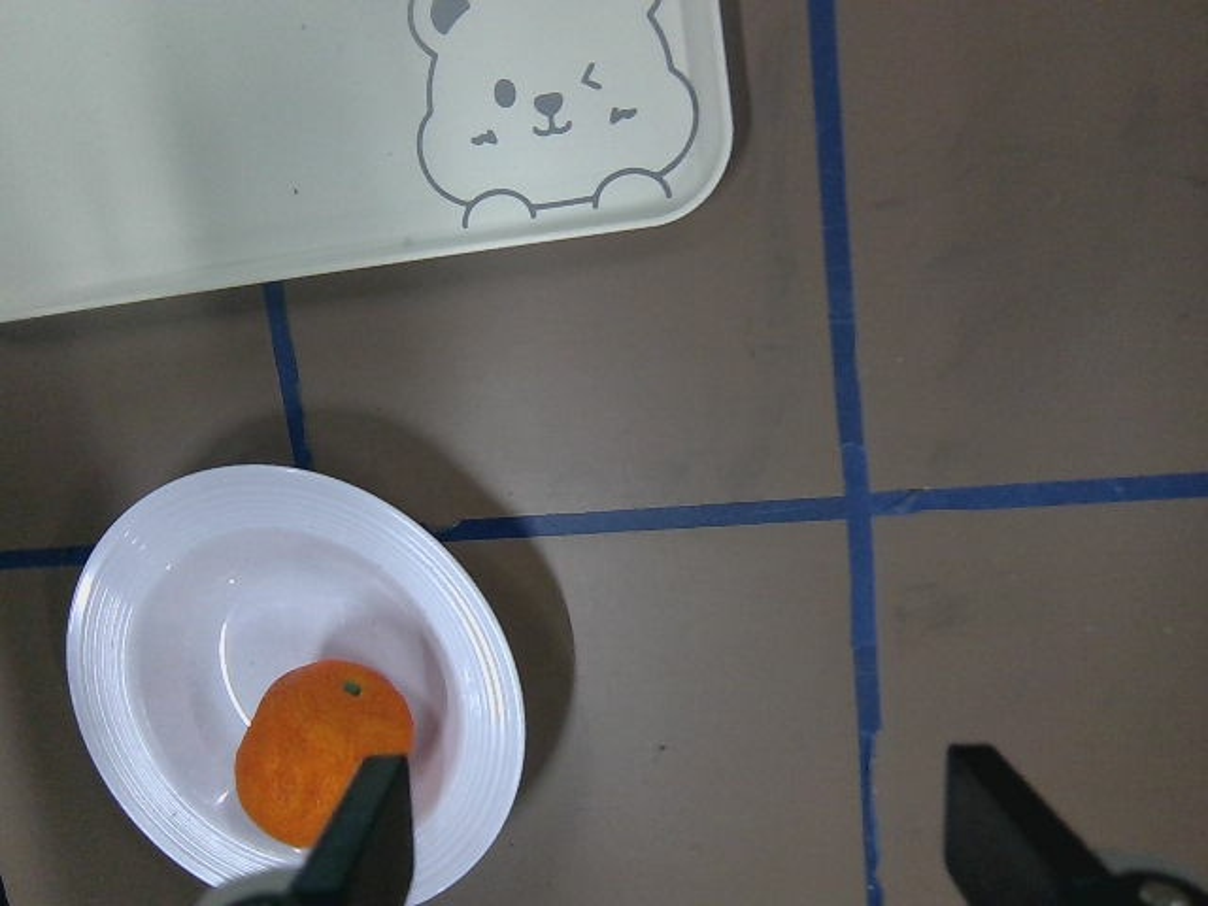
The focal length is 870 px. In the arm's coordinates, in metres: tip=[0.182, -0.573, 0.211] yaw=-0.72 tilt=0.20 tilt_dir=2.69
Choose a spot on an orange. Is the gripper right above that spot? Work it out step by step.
Orange: at (329, 716)
Spot straight below the gripper: (737, 515)
Offset right in the picture ≈ -0.167 m
Offset up in the picture ≈ -0.081 m
Picture right, in the arm's axes = (cos(yaw), sin(yaw)) = (cos(-0.72), sin(-0.72)) = (0.752, -0.659)
Picture up, in the arm's axes = (-sin(yaw), cos(yaw)) = (0.659, 0.752)
Move = offset right × picture right + offset up × picture up = -0.167 × (0.752, -0.659) + (-0.081) × (0.659, 0.752) = (-0.179, 0.049) m
Goal = tip + move = (0.182, -0.573) + (-0.179, 0.049) = (0.003, -0.524) m
Length of the move = √((-0.179)² + 0.049²) = 0.186 m
Lined up (within 0.02 m)? 0.186 ≥ 0.02, so no
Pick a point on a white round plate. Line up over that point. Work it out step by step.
White round plate: at (246, 574)
Spot straight below the gripper: (737, 515)
Offset right in the picture ≈ -0.224 m
Offset up in the picture ≈ -0.031 m
Picture right, in the arm's axes = (cos(yaw), sin(yaw)) = (cos(-0.72), sin(-0.72)) = (0.752, -0.659)
Picture up, in the arm's axes = (-sin(yaw), cos(yaw)) = (0.659, 0.752)
Move = offset right × picture right + offset up × picture up = -0.224 × (0.752, -0.659) + (-0.031) × (0.659, 0.752) = (-0.189, 0.124) m
Goal = tip + move = (0.182, -0.573) + (-0.189, 0.124) = (-0.007, -0.449) m
Length of the move = √((-0.189)² + 0.124²) = 0.226 m
Lined up before moving (within 0.02 m)? 0.226 ≥ 0.02, so no
